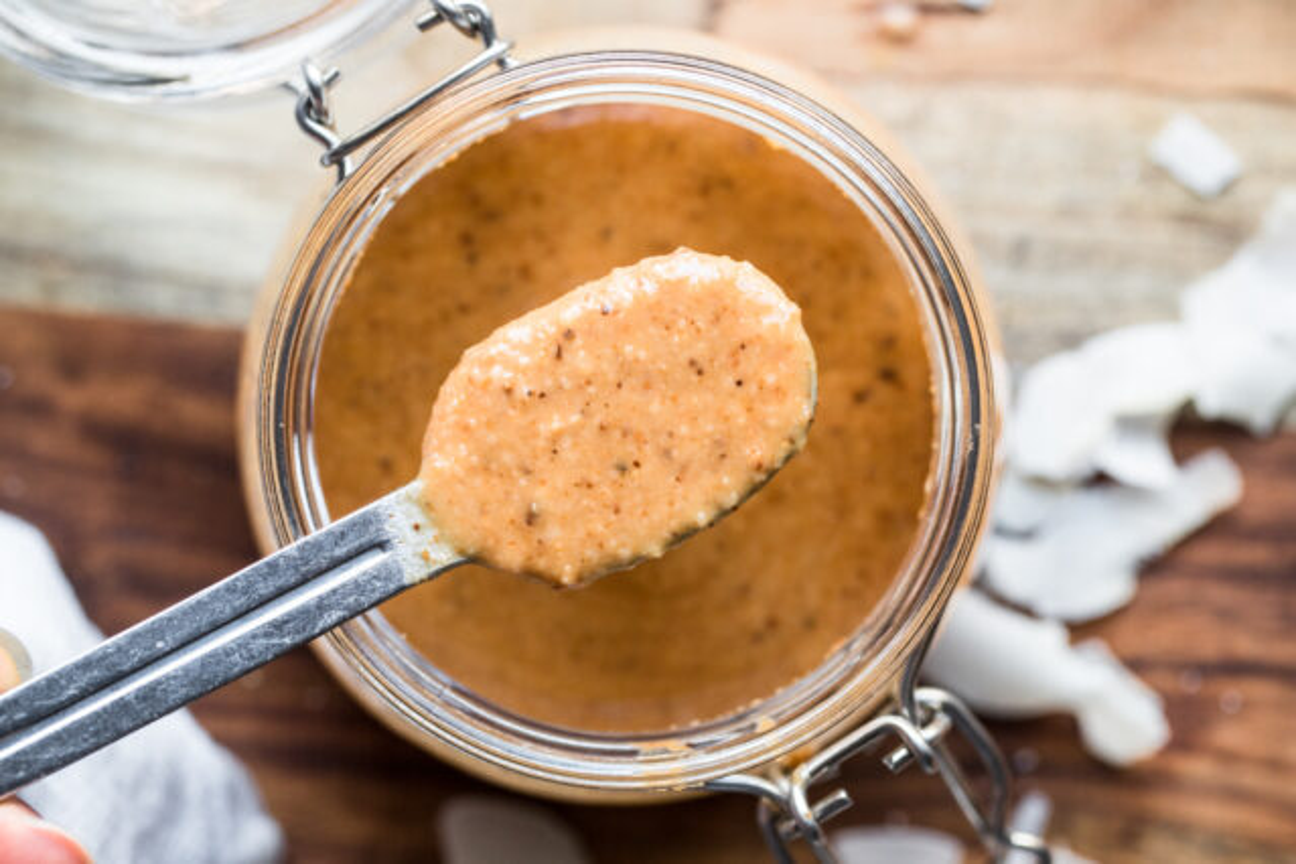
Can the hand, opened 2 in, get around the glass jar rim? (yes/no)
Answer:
no
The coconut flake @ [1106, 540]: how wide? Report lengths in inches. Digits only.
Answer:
0.7
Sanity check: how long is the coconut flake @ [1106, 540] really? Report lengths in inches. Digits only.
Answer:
1.5
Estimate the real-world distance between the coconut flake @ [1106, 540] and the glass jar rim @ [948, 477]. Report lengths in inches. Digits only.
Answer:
1.9
